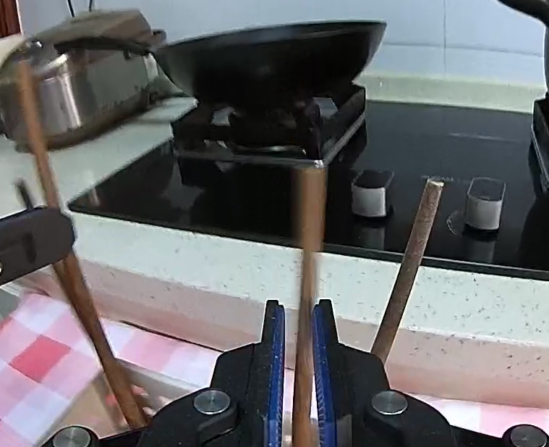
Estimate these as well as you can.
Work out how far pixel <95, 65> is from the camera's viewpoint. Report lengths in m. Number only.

0.696

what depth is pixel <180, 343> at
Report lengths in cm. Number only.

42.7

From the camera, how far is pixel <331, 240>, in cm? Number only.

38.0

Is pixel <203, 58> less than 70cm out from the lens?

yes

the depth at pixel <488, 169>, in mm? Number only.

469

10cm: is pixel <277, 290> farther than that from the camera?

yes

